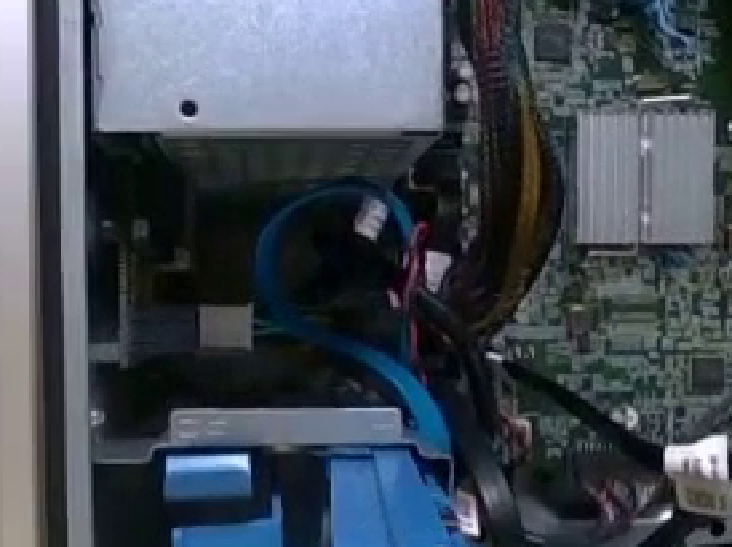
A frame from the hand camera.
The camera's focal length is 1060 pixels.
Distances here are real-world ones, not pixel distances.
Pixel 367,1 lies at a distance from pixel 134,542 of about 11.1 cm.
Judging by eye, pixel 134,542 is 20.2 cm from the camera.
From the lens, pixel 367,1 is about 19.2 cm away.
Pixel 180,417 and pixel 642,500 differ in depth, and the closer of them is pixel 180,417.
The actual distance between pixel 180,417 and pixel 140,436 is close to 1.3 cm.
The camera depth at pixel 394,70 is 19.2 cm.
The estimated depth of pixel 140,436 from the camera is 20.4 cm.
